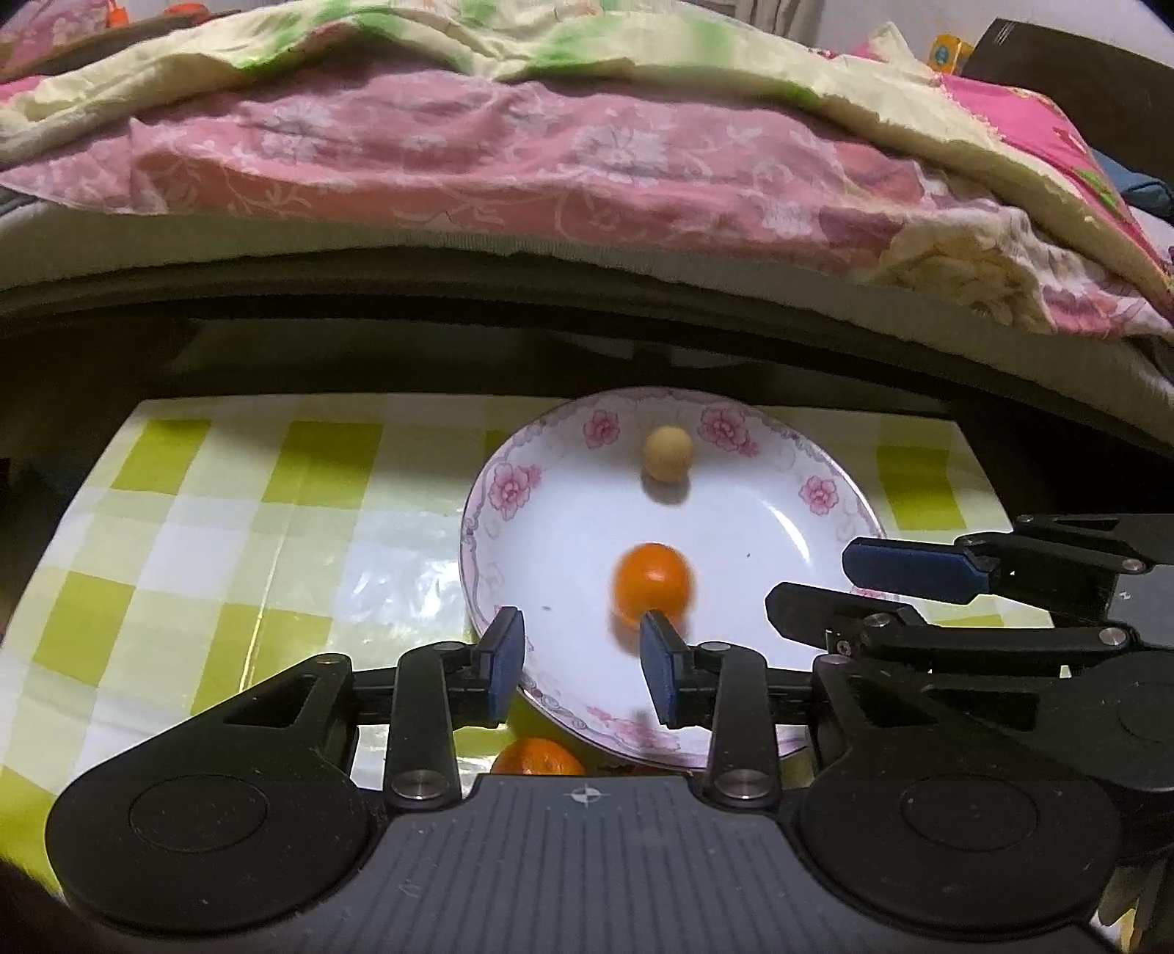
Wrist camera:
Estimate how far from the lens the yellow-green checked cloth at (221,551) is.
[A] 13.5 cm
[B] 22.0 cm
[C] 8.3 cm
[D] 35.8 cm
B
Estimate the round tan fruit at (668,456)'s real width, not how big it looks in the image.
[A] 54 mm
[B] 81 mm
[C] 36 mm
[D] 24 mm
D
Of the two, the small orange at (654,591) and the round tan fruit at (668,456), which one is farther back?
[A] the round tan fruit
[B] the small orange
A
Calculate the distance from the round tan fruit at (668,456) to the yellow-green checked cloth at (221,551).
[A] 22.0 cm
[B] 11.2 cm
A
